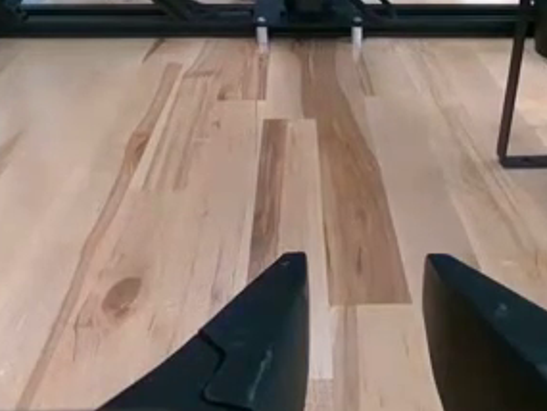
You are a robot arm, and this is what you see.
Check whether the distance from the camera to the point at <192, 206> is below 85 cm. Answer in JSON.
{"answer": true}
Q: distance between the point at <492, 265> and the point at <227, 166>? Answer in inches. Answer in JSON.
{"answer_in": 8.0}
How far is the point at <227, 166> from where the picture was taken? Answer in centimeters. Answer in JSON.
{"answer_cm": 46.5}
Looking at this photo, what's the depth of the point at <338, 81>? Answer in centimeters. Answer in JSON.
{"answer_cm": 60.4}
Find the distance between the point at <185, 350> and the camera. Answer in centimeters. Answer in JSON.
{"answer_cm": 7.2}
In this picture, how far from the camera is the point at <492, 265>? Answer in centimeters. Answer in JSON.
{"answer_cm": 35.6}
